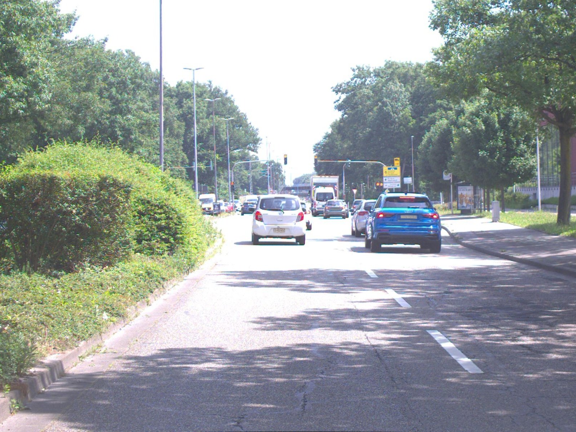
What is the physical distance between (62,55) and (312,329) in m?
63.6

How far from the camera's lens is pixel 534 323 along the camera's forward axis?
14465 millimetres

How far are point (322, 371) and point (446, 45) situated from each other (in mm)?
36909

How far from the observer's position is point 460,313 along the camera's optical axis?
15.7 metres

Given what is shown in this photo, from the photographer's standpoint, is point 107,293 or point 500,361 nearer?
point 500,361

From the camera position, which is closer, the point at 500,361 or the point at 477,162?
the point at 500,361

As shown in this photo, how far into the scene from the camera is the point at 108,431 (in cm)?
777

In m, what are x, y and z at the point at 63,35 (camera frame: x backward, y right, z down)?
(-68.82, -12.52, -9.98)

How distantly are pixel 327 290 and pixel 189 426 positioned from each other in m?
11.2

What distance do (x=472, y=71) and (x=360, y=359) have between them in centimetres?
3045

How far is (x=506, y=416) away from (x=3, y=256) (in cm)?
1167

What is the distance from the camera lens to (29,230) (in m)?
17.7

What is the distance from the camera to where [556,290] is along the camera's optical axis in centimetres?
1940

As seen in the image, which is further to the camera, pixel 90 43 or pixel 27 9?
pixel 90 43

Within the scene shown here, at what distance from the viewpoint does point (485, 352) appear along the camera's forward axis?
11.8 meters

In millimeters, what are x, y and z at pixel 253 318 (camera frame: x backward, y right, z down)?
(-14872, -415, 1226)

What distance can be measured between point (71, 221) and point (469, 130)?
62.9 metres

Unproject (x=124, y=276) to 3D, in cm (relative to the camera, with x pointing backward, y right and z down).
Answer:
(-1698, -225, 82)

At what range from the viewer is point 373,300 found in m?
17.4

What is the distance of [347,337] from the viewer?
42.5 feet

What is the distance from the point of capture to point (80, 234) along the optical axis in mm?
18102

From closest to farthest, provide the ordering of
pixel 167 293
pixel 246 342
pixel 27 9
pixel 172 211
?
pixel 246 342
pixel 167 293
pixel 172 211
pixel 27 9

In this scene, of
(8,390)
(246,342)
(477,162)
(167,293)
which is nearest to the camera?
(8,390)
